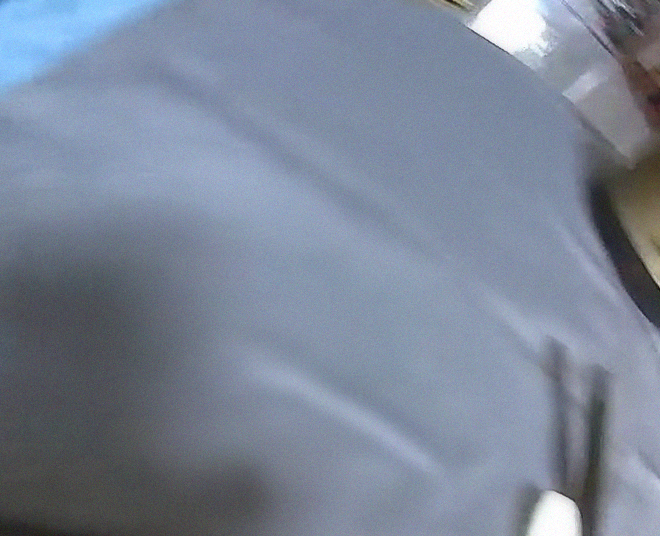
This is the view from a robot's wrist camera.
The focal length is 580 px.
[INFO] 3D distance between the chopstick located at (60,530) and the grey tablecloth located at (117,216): 11 cm.
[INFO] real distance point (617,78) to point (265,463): 407 cm.
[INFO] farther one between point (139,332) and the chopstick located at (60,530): Point (139,332).
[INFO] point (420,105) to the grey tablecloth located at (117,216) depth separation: 16 cm.
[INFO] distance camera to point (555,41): 300 cm.
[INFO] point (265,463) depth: 19 cm.
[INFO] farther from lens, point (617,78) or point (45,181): Point (617,78).
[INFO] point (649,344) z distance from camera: 40 cm.
